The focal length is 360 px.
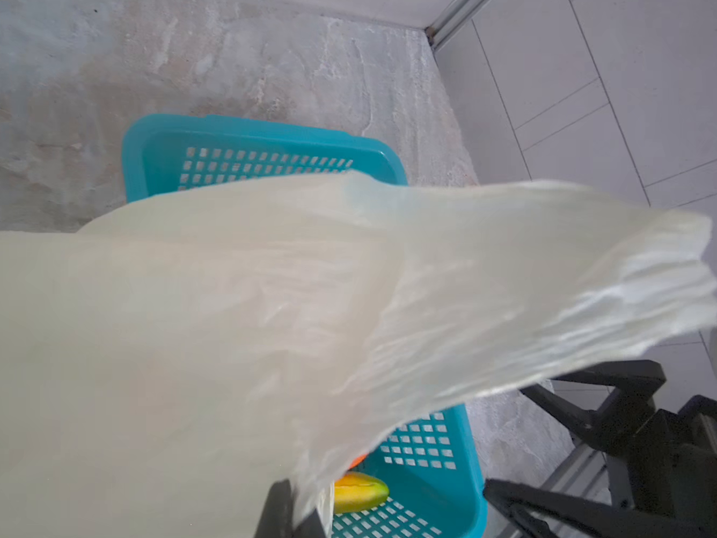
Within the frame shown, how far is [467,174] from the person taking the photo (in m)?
0.64

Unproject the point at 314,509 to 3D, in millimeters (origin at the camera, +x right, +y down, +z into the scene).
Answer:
(-10, 50, 76)

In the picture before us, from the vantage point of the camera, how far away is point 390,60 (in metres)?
0.59

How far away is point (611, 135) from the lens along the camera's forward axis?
2.119 feet

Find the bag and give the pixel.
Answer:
(120, 341)

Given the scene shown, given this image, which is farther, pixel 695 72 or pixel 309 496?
pixel 695 72

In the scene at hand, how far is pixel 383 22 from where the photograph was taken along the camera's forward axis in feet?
2.00

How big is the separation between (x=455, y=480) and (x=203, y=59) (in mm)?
478

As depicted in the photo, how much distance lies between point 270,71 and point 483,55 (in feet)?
1.58

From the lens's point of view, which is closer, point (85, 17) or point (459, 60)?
point (85, 17)

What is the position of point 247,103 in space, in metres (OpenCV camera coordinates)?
(-0.130, -0.176, 0.402)

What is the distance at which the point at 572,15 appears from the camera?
0.66 m

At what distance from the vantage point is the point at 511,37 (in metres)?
0.72

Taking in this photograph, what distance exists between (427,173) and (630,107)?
0.997ft

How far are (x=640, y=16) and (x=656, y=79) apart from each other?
3.36 inches

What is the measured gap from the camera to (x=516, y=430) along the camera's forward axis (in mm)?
569

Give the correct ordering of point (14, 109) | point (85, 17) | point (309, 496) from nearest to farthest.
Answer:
1. point (309, 496)
2. point (14, 109)
3. point (85, 17)

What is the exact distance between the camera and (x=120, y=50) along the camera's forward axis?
0.32m
